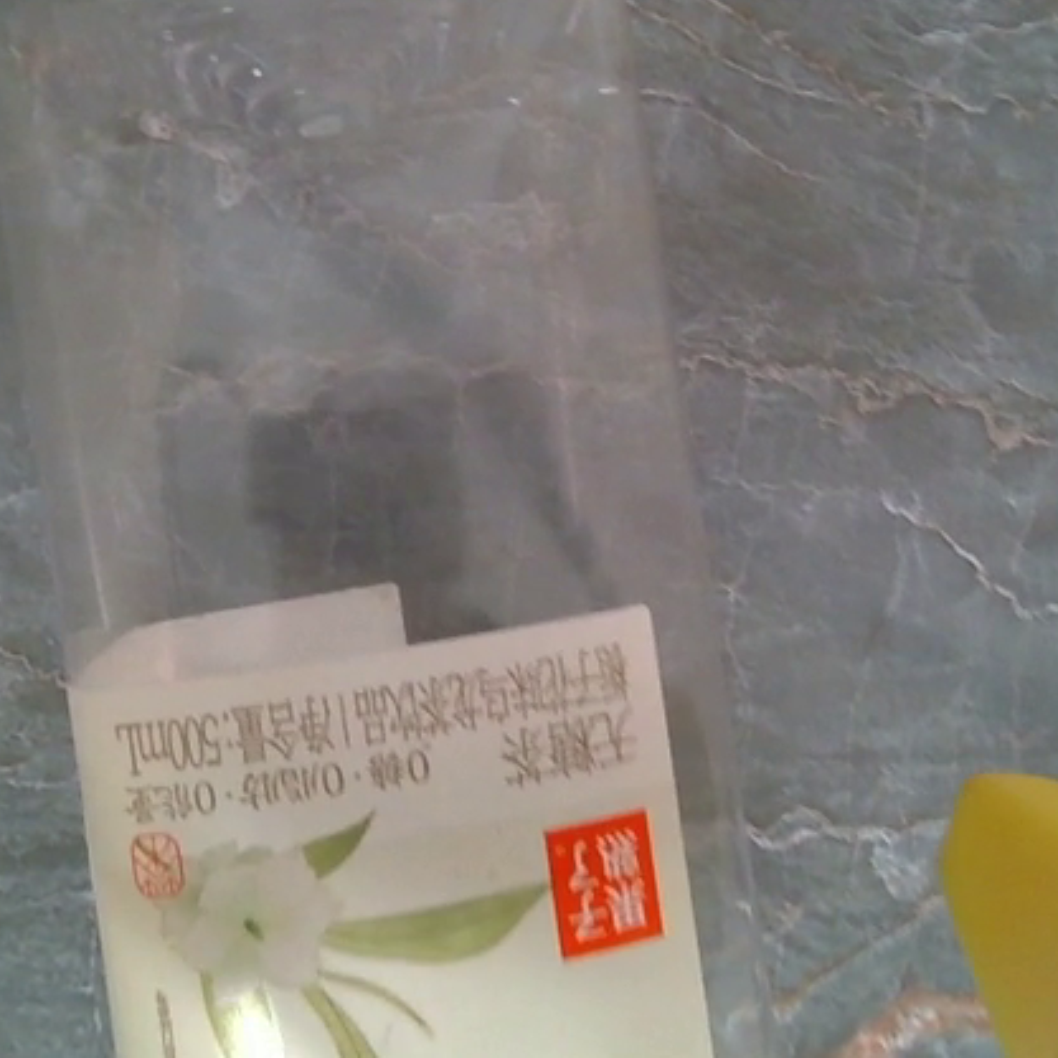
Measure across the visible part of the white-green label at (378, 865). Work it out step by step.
Real span ≈ 5.7 cm
Opposite edges: (98, 897), (678, 832)
Span in pixels = √((678 − 98)² + (897 − 832)²) = 584 px
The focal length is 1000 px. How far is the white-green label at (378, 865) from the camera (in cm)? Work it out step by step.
Distance from the camera = focal length × real span ÷ span in pixels = 1000 × 5.7 ÷ 584 = 9.8 cm
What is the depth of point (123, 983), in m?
0.095
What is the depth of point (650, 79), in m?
0.153
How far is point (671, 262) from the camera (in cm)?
15.2
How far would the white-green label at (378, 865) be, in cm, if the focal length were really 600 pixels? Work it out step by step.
Distance from the camera = focal length × real span ÷ span in pixels = 600 × 5.7 ÷ 584 = 5.9 cm
